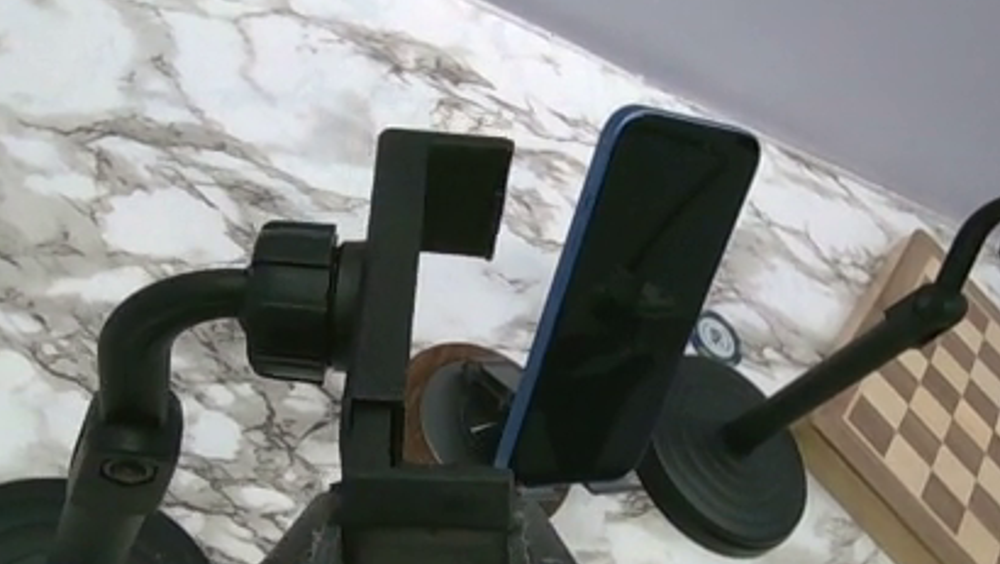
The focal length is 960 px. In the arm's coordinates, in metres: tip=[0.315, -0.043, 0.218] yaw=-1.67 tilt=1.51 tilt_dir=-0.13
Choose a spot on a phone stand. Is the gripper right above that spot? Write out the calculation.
Phone stand: pixel (720, 474)
Where the gripper would land: (434, 522)
Offset right in the image ≈ 0.248 m
Offset up in the image ≈ 0.177 m
Image right, in the arm's axes = (cos(yaw), sin(yaw)) = (cos(-1.67), sin(-1.67)) = (-0.099, -0.995)
Image up, in the arm's axes = (-sin(yaw), cos(yaw)) = (0.995, -0.099)
Move = offset right × image right + offset up × image up = 0.248 × (-0.099, -0.995) + 0.177 × (0.995, -0.099) = (0.152, -0.264) m
Goal = tip + move = (0.315, -0.043) + (0.152, -0.264) = (0.467, -0.307) m
Distance to move = √(0.152² + (-0.264)²) = 0.305 m
Lined up (within 0.02 m)? 0.305 ≥ 0.02, so no
